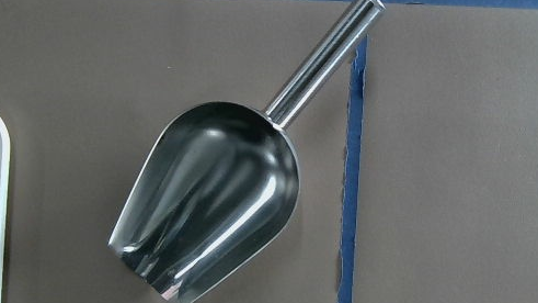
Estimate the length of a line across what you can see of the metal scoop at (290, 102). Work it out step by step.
Actual size ≈ 24.1 cm
Endpoints: (139, 274), (380, 2)
Apparent size = sqrt((380 - 139)^2 + (274 - 2)^2) = 363 px
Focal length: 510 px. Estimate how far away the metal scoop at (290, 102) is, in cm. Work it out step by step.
Depth = focal length * actual size / apparent size = 510 * 24.1 / 363 = 33.9 cm
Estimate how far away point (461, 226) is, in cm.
36.3
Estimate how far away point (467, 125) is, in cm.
36.2
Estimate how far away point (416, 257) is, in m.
0.365
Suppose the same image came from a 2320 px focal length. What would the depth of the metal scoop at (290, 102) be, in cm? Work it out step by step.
Depth = focal length * actual size / apparent size = 2320 * 24.1 / 363 = 154.0 cm
